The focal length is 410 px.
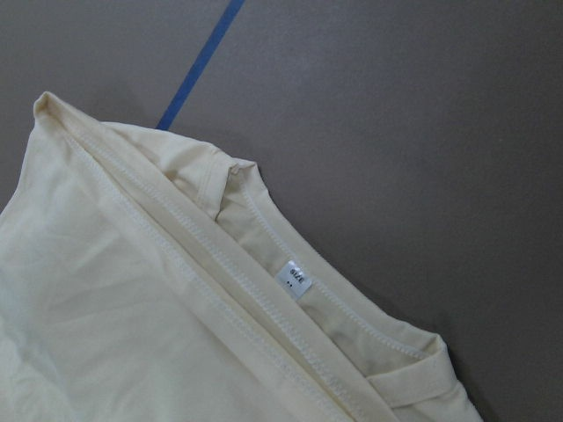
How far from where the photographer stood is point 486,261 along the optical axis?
21.2 centimetres

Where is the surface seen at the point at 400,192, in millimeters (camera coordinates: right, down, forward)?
(67, -10, 231)

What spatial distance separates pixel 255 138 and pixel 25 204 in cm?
22.1

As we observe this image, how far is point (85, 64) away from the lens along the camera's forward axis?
0.332 meters

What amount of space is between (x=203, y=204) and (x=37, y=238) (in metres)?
0.166

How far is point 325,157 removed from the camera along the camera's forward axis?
0.249 metres

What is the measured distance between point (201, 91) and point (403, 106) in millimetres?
139

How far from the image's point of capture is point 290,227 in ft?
0.826

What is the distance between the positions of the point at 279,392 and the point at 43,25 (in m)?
0.359

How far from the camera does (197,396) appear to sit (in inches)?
10.49

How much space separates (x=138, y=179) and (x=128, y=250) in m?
0.054

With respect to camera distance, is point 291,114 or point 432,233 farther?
point 291,114

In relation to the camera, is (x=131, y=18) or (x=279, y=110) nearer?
(x=279, y=110)

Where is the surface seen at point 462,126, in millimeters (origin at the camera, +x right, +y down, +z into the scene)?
(98, -45, 221)

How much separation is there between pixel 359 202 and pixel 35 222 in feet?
0.892

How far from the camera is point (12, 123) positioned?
36.2 centimetres

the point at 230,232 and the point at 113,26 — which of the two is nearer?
the point at 230,232

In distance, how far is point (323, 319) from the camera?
9.43 inches

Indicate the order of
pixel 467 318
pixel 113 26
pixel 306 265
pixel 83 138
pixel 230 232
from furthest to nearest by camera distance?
pixel 113 26 > pixel 83 138 > pixel 230 232 > pixel 306 265 > pixel 467 318

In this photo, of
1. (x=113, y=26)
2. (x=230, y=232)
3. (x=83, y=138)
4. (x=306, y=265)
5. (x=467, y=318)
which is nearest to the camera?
(x=467, y=318)

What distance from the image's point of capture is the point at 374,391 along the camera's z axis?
0.224m

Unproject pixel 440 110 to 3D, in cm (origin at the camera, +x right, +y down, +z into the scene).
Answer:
(8.7, -5.5, 22.6)

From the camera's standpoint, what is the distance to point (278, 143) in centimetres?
26.2
